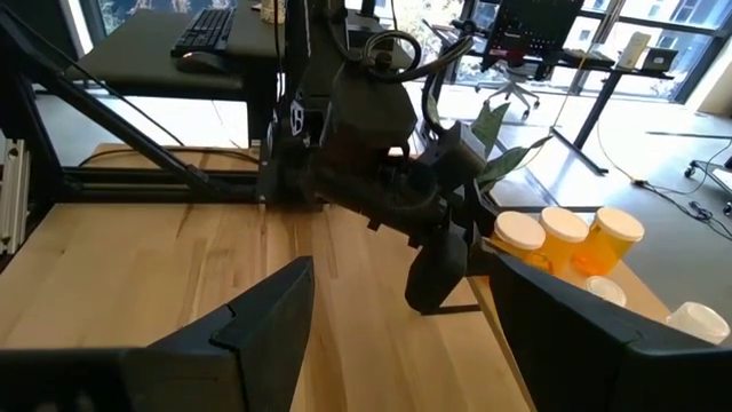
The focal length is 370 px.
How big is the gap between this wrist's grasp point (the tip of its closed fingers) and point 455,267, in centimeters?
21.5

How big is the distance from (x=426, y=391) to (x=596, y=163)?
3.10 meters

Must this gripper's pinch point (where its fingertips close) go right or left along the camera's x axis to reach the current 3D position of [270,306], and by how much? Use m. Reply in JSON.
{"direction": "left", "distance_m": 0.031}

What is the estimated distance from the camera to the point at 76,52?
8.863ft

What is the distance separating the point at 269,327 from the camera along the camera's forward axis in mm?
70

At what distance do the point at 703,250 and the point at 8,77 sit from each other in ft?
10.14

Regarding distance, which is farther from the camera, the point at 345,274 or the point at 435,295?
the point at 345,274

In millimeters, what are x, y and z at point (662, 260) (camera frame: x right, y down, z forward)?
(1668, 312, 2110)

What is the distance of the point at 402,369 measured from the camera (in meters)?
0.43

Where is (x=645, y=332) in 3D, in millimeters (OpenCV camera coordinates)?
(46, 21, 62)

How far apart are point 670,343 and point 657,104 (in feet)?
18.55

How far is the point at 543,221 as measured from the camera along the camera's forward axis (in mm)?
350

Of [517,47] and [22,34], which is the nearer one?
[22,34]

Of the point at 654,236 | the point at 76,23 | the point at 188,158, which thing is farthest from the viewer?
the point at 76,23

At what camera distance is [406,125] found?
11.24 inches

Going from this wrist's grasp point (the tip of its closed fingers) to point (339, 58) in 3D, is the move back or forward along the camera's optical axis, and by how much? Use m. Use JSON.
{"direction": "forward", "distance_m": 0.254}

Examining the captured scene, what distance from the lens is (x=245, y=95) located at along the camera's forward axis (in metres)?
0.90

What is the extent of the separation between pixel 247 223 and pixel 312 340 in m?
0.23

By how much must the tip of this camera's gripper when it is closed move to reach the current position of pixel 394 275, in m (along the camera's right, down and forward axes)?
(0.021, 0.084, 0.442)

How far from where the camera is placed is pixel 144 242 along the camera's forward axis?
0.53m

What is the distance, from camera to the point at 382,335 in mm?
466

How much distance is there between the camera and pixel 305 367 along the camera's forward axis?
417 mm

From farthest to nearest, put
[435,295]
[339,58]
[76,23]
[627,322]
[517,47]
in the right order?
[76,23] → [517,47] → [339,58] → [435,295] → [627,322]

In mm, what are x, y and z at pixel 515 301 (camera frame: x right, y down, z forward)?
(35, 23, 91)

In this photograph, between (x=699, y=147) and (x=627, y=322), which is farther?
(x=699, y=147)

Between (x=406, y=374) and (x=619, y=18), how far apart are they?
4.41m

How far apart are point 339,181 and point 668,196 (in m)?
3.23
